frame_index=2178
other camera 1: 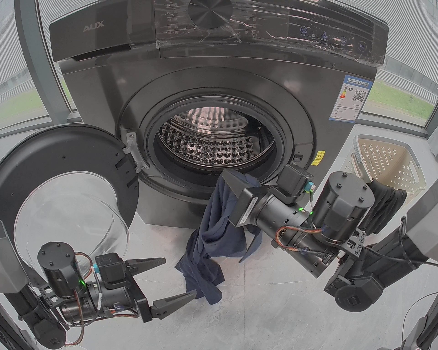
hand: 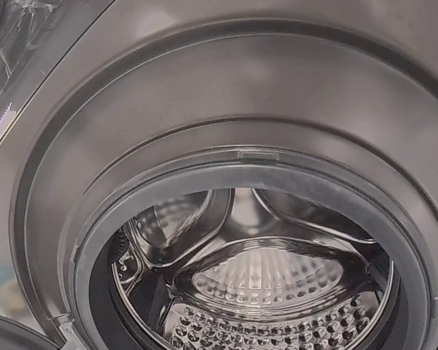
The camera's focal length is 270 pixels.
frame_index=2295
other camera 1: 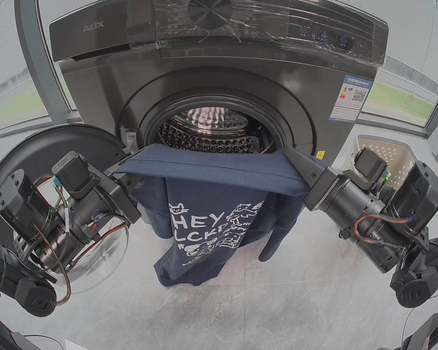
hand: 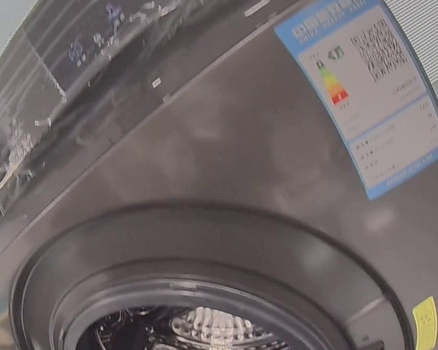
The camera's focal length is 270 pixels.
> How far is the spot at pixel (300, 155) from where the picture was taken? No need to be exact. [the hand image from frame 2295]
173 millimetres.
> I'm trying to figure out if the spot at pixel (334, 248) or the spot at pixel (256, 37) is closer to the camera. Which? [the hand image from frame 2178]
The spot at pixel (256, 37).
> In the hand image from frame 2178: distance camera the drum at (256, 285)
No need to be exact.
517 millimetres.
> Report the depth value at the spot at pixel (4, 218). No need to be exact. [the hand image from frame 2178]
201 millimetres.
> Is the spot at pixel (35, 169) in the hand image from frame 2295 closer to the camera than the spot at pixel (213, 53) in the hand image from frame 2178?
No.
